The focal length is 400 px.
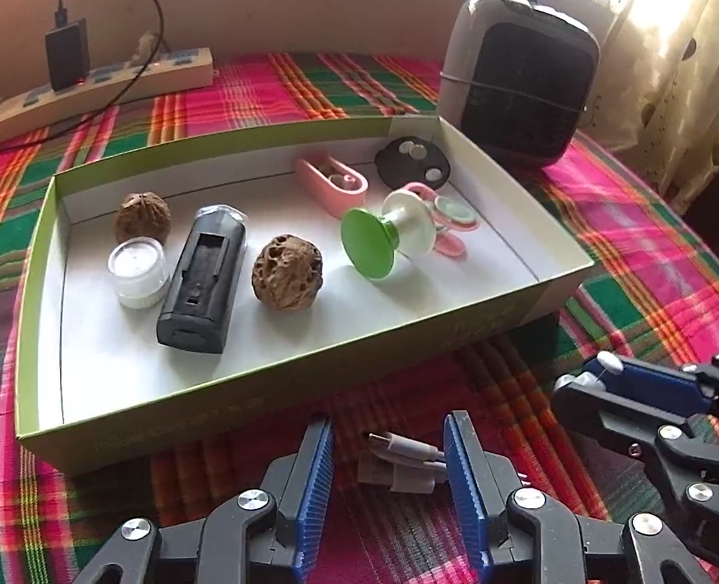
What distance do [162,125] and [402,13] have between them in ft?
1.204

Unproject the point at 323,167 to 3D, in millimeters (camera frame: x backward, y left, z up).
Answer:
(-222, 21, 72)

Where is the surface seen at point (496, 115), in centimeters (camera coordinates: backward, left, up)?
(-25.9, -9.7, 13.1)

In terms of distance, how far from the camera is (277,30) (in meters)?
0.416

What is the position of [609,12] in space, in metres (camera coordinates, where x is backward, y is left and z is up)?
(-0.495, -0.444, 0.536)

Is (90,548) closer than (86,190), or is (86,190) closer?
(90,548)

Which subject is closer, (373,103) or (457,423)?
(457,423)

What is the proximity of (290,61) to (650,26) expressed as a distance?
64.2cm

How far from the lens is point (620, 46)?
1.723 feet

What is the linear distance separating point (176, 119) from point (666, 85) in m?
0.779

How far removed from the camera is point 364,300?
0.177m

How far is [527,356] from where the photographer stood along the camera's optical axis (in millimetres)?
171

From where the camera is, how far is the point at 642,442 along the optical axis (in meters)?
0.097

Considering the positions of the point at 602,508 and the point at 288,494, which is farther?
the point at 602,508

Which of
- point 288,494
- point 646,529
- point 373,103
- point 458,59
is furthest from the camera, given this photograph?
point 373,103

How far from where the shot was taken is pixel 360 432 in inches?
5.38

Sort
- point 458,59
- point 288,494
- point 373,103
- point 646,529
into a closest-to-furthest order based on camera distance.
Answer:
point 646,529 → point 288,494 → point 458,59 → point 373,103

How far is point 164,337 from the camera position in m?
0.138

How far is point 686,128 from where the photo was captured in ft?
1.702

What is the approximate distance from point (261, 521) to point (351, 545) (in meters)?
0.054

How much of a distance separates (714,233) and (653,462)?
93.7 centimetres

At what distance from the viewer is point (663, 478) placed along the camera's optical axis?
0.082 metres

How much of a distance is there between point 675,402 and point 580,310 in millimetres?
87
